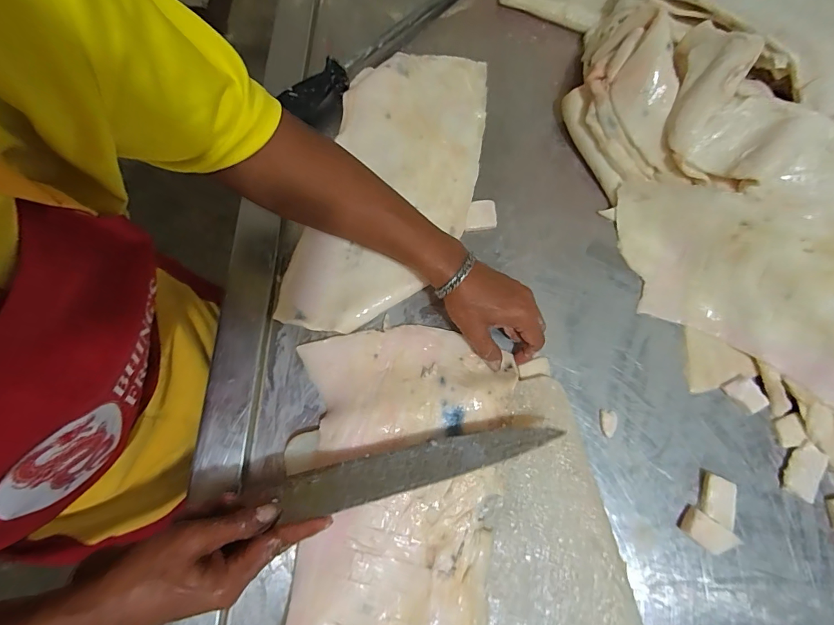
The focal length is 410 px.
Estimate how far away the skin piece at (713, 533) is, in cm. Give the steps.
Edge pixels: (685, 509), (738, 545)
Physical size ≈ 6.4 cm
Size in the image = √((738 - 685)² + (545 - 509)²) = 64 px
Distance from the camera = focal length · physical size / size in the image = 410 · 6.4 / 64 = 41.0 cm
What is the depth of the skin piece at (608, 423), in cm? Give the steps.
Edge pixels: (608, 409), (608, 438)
Physical size ≈ 3.0 cm
Size in the image = 438 - 409 = 29 px
Distance from the camera = focal length · physical size / size in the image = 410 · 3.0 / 29 = 42.4 cm
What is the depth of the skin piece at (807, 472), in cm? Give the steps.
Edge pixels: (812, 443), (793, 494)
Physical size ≈ 5.7 cm
Size in the image = √((812 - 793)² + (494 - 443)²) = 54 px
Distance from the camera = focal length · physical size / size in the image = 410 · 5.7 / 54 = 43.3 cm
